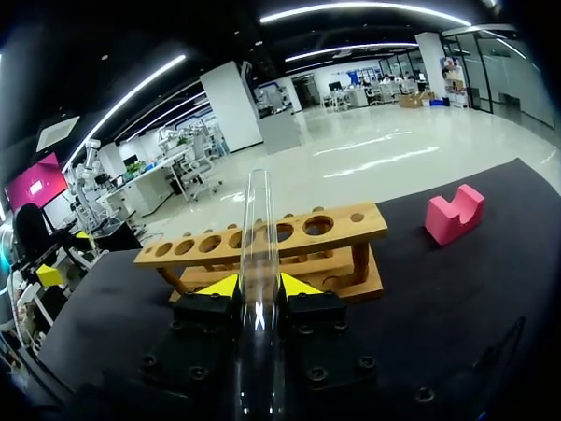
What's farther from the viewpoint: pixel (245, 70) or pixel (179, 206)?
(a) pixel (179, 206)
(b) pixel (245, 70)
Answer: b
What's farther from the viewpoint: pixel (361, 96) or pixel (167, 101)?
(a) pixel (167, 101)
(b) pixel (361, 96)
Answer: b
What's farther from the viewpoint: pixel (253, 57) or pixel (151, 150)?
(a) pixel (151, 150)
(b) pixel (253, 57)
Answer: a
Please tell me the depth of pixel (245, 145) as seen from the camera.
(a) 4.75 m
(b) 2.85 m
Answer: a
